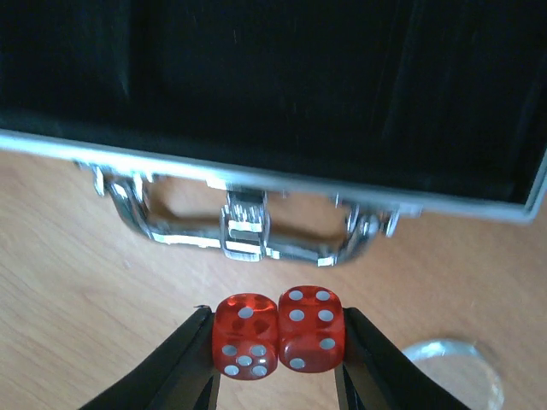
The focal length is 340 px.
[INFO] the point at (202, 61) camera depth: 122 mm
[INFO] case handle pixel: (239, 231)
